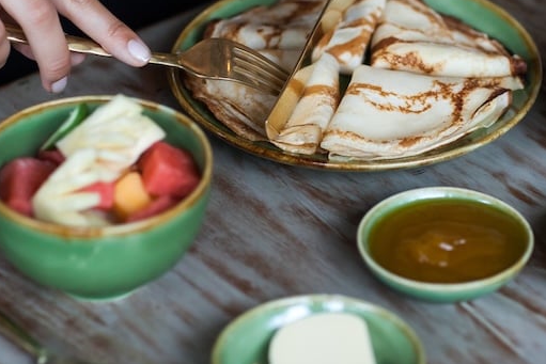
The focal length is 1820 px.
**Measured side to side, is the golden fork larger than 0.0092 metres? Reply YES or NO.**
YES

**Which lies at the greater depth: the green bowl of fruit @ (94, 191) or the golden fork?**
The golden fork

